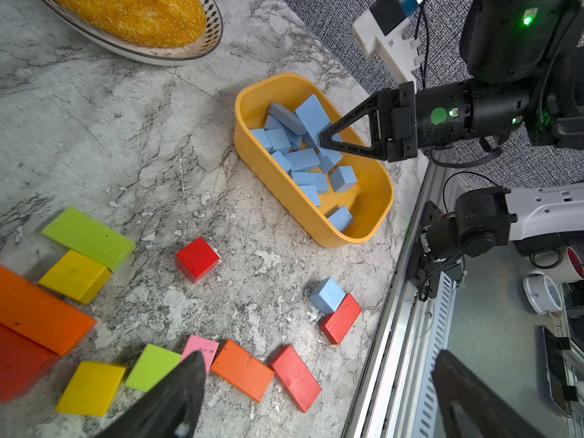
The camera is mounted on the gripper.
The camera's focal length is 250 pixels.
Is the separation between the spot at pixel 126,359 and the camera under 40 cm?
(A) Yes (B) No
(A) Yes
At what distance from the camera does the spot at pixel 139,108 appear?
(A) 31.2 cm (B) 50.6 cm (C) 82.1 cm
(A) 31.2 cm
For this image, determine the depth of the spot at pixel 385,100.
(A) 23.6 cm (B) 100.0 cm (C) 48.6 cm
(A) 23.6 cm
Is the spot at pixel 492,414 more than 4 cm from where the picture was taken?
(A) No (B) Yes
(B) Yes
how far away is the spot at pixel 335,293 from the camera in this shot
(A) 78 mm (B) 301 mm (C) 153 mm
(B) 301 mm
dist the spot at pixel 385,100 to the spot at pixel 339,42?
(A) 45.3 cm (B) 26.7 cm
(A) 45.3 cm
